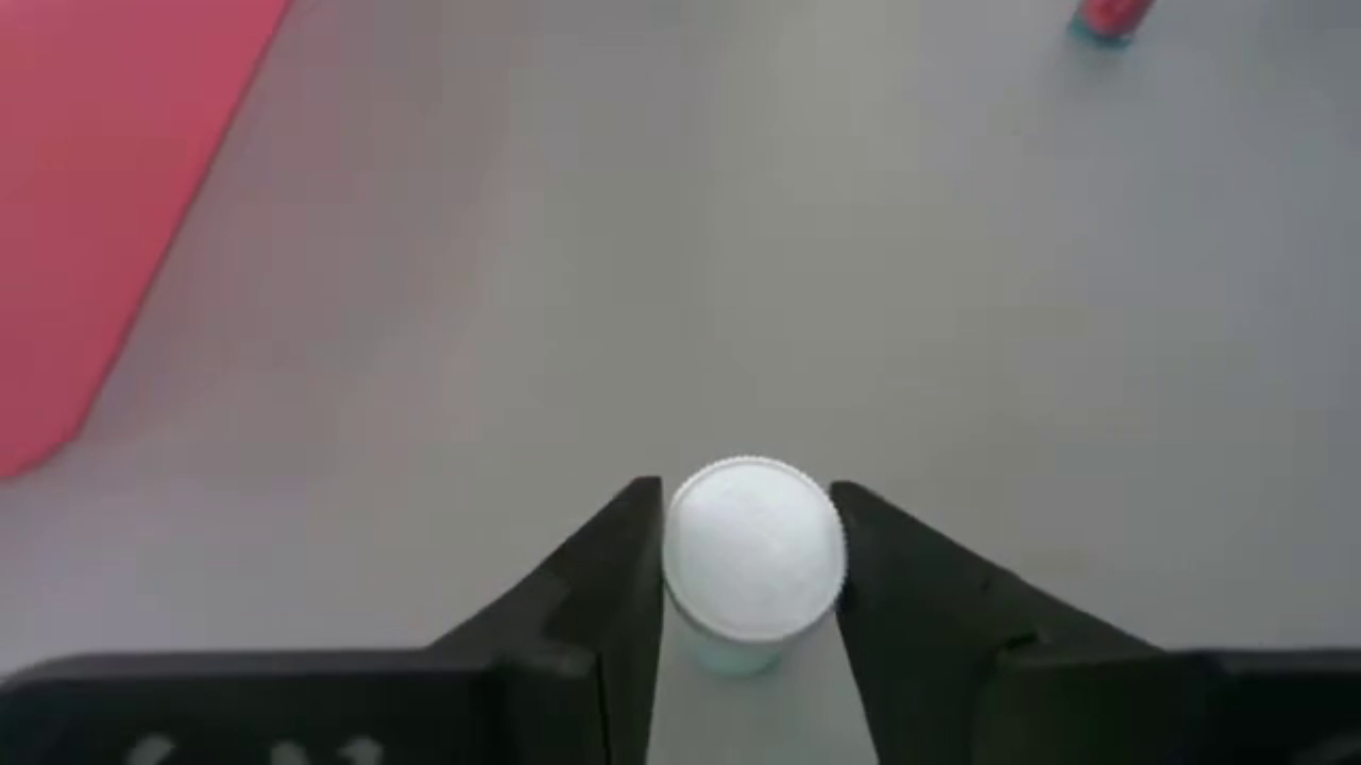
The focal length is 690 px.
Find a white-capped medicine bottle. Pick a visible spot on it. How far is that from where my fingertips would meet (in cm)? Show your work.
Where the fingertips would meet: at (750, 509), depth ≈ 11.0 cm
White-capped medicine bottle: at (749, 551), depth ≈ 9.3 cm
Forward = object depth − fingertip depth = 9.3 − 11.0 = -1.7 cm
Right of the fingertips ≈ -0.2 cm
Down from the fingertips ≈ 0.3 cm
Distance = √(forward² + right² + down²) = √((-1.7)² + (-0.2)² + 0.3²) = 1.7 cm
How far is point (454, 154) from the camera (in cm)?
21.1
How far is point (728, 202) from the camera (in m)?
0.201
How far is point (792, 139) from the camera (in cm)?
21.3
